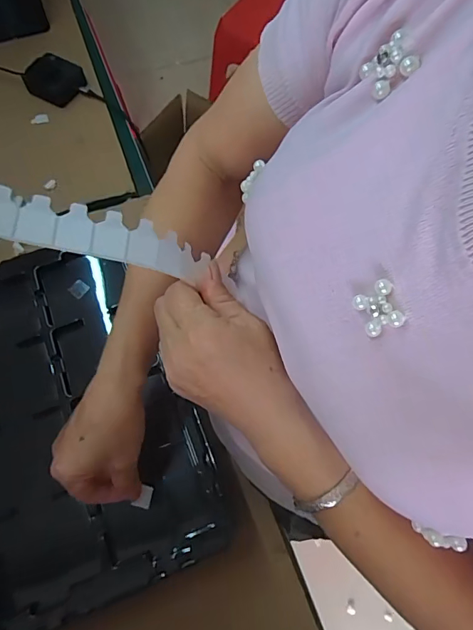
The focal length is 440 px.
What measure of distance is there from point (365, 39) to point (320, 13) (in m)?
0.037

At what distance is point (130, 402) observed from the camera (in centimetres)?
33.7

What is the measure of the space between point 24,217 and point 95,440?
0.560ft

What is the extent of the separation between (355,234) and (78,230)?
153mm

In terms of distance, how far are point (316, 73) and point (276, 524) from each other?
18.24 inches

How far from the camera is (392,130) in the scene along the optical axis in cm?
18.8

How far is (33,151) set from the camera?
2.485 ft

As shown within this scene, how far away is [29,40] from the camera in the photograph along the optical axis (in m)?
0.802

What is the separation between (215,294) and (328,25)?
167mm

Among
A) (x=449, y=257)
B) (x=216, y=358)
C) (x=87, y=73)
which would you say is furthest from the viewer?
(x=87, y=73)

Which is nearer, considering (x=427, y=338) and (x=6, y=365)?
(x=427, y=338)

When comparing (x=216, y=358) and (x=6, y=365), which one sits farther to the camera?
(x=6, y=365)

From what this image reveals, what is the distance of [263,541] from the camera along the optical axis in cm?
50.7

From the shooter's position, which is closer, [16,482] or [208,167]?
[208,167]

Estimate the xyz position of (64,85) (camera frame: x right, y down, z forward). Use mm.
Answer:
(-295, -393, 739)

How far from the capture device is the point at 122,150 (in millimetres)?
803

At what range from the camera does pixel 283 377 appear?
10.93 inches

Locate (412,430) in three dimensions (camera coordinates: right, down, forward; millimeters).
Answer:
(80, 52, 201)

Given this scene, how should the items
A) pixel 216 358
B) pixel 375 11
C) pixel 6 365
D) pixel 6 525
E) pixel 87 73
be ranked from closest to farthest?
pixel 375 11
pixel 216 358
pixel 6 525
pixel 6 365
pixel 87 73

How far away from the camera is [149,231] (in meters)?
0.267

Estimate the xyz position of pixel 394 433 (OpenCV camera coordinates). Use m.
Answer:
(0.074, 0.056, 0.208)

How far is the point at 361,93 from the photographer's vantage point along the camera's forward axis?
0.200m

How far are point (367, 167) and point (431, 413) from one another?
114mm
